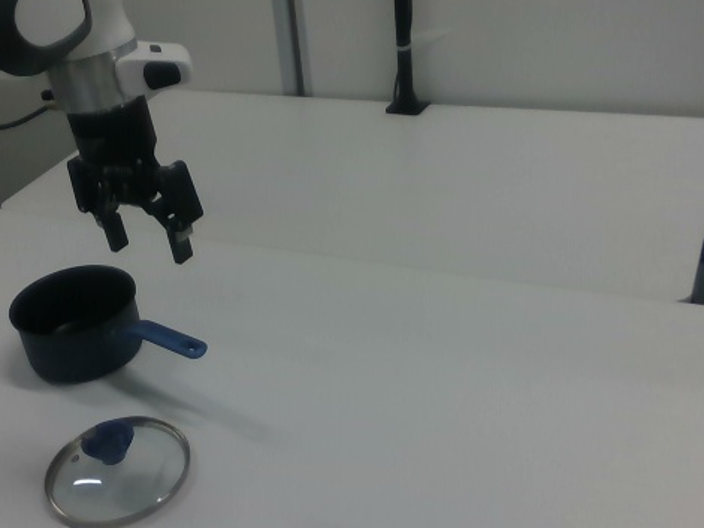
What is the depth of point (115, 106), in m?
0.825
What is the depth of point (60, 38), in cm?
72.6
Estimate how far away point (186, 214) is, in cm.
86.3
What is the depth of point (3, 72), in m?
0.716
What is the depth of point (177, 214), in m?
0.856
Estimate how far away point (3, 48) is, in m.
0.699
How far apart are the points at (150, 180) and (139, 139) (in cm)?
3.9
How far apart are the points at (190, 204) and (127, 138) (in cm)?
8.6
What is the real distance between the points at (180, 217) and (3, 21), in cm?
24.3
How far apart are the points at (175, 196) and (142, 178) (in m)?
0.041
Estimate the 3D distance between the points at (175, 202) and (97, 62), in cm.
14.4
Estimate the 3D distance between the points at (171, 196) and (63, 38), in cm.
18.0
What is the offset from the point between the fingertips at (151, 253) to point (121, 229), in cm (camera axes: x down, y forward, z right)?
-2.6, 2.0, -3.4
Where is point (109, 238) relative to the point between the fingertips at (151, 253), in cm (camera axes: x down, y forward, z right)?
-1.6, 1.0, -4.5
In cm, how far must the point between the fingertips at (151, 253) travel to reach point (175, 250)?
5.3
